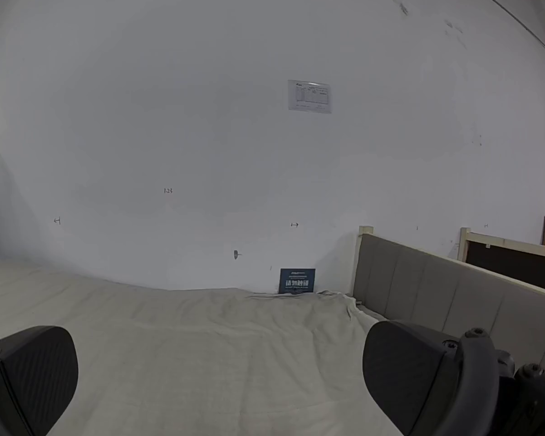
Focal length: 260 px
how far away is the spot at pixel <330, 232> from the spot at pixel <181, 328>
Answer in inches. Round it.
33 inches
how far away is the spot at pixel <93, 344> from the spot at pixel <92, 377>
Answer in inches. Round it.
6 inches
how far away is the spot at pixel <265, 413> from the spot at pixel <96, 404>
Answer in inches. Round it.
14 inches
Under 66 inches from the camera, the spot at pixel <330, 232>? Reply YES or NO.
YES
checking depth order, the spot at pixel <181, 328> or the spot at pixel <92, 377> nearer the camera?
The spot at pixel <92, 377>
